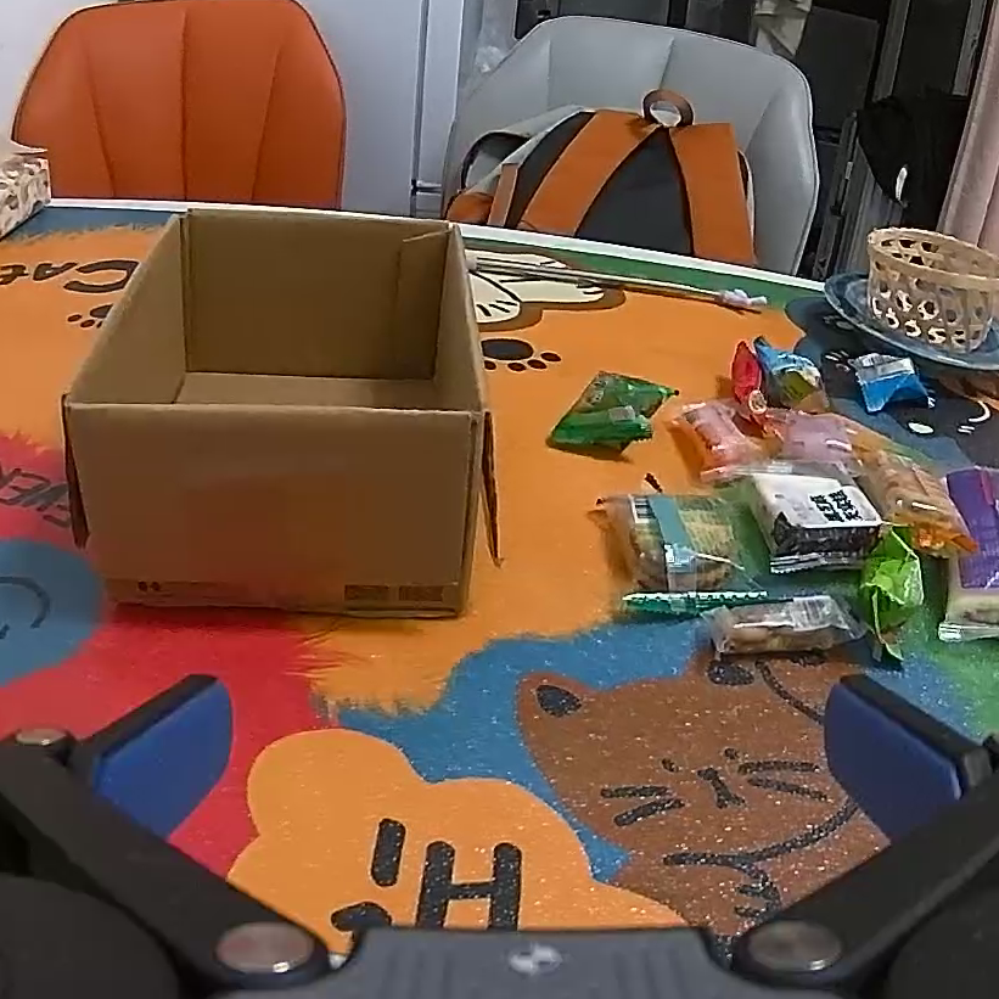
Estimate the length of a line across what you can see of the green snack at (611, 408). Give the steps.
Real size ~ 4.0 cm
Edge pixels: (610, 447), (612, 372)
Apparent size = sqrt((612 - 610)**2 + (447 - 372)**2) = 75 px
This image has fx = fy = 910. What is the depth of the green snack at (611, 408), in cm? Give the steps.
Depth = focal length * real size / apparent size = 910 * 4.0 / 75 = 48.5 cm
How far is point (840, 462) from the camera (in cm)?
46.7
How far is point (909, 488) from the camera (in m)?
0.420
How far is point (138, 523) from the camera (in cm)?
31.7
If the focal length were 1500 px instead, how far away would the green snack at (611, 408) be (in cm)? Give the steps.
Depth = focal length * real size / apparent size = 1500 * 4.0 / 75 = 80.0 cm
